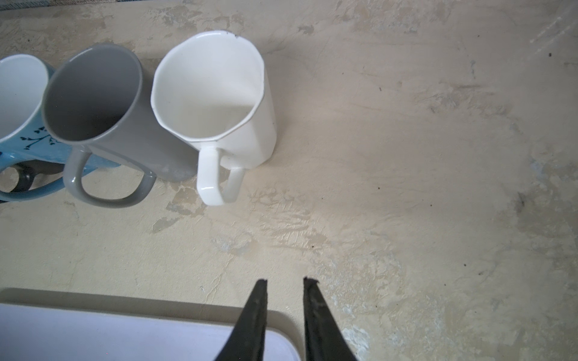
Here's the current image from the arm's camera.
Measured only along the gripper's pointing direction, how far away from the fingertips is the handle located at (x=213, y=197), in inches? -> 2.4 in
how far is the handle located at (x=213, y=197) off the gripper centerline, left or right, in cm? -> 4.9 cm to the left
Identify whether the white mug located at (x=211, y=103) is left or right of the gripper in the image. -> left
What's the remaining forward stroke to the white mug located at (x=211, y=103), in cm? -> 15.3 cm
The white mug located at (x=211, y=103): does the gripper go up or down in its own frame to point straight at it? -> up
